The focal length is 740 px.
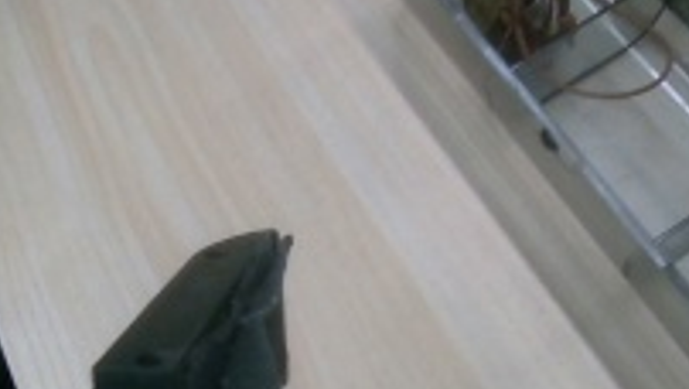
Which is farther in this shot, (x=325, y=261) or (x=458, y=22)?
(x=325, y=261)

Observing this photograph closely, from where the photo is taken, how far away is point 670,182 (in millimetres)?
192

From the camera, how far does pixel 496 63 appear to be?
0.561 feet

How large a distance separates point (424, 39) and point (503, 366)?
0.346 ft

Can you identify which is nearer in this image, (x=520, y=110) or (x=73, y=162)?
(x=520, y=110)

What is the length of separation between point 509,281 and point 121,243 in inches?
4.57

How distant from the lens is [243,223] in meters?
0.22

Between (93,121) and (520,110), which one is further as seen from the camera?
(93,121)

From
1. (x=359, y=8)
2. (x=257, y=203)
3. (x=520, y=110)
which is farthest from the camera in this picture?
(x=359, y=8)

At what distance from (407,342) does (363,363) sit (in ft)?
0.04

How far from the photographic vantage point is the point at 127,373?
6.9 centimetres

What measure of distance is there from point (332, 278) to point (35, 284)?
0.300 feet

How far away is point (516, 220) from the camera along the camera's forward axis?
0.655 ft

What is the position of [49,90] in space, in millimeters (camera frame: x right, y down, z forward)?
(-97, -34, 263)

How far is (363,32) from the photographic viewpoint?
0.786 feet

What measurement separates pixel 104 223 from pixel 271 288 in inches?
6.13

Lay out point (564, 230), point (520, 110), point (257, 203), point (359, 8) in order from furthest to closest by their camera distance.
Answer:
point (359, 8) > point (257, 203) > point (564, 230) > point (520, 110)

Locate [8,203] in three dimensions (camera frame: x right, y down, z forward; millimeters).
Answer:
(-104, 3, 248)

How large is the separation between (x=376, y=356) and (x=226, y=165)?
0.08 metres

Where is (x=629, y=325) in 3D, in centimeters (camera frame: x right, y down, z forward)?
(7.3, 3.3, 18.0)

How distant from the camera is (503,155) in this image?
0.21 metres

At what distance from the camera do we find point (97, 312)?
223 millimetres

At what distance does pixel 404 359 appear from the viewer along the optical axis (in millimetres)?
192
